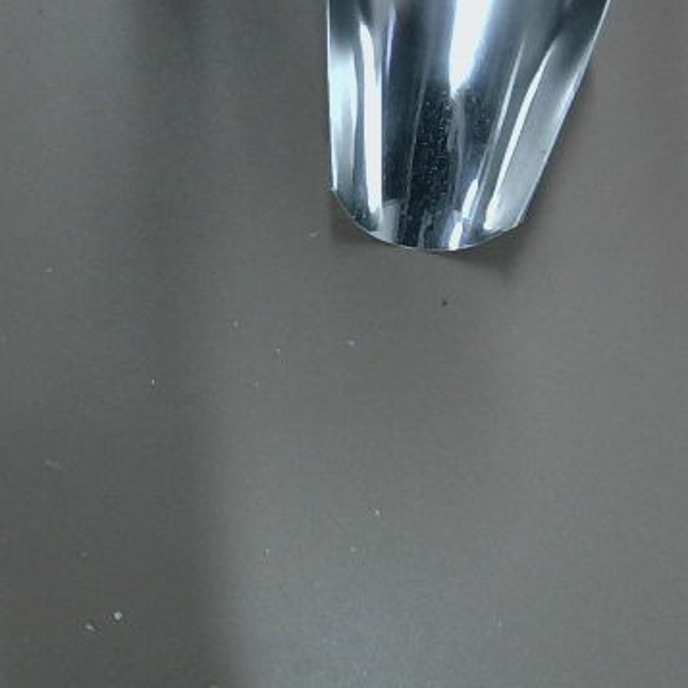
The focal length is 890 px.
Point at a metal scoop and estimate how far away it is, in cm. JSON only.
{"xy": [471, 39], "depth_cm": 31.4}
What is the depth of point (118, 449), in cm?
33.1
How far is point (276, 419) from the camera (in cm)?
33.3
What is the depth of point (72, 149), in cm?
33.3
